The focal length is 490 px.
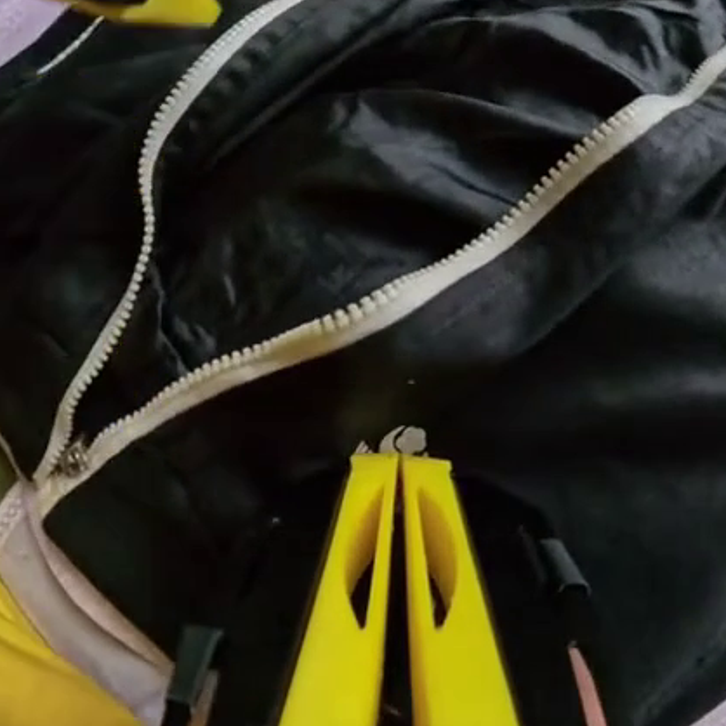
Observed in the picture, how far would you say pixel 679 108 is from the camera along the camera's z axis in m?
0.164

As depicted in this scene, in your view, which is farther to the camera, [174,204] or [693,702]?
[174,204]

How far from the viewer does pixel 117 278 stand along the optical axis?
0.667 feet

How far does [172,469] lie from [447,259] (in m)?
0.124

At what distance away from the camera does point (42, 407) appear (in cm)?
20.4

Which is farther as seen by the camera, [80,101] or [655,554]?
[80,101]

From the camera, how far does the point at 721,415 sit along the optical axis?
154mm

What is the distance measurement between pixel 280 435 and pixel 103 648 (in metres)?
0.152

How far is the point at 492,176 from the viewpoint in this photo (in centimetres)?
18.2

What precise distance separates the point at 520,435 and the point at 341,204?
0.356 feet

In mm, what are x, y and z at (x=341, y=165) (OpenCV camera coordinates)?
(-9, -77, 186)

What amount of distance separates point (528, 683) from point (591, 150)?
165 mm

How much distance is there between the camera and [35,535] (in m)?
0.210

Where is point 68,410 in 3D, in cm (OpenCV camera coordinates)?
(-13.2, 1.7, 19.7)

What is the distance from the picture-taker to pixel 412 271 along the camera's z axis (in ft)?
0.583

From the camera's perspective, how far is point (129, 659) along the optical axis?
0.191m

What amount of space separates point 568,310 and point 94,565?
8.29 inches

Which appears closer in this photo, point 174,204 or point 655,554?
point 655,554

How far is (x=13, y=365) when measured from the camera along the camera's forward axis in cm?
21.2

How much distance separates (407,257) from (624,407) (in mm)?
96

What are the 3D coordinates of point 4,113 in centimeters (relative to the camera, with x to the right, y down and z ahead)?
(-20.0, -14.9, 21.9)
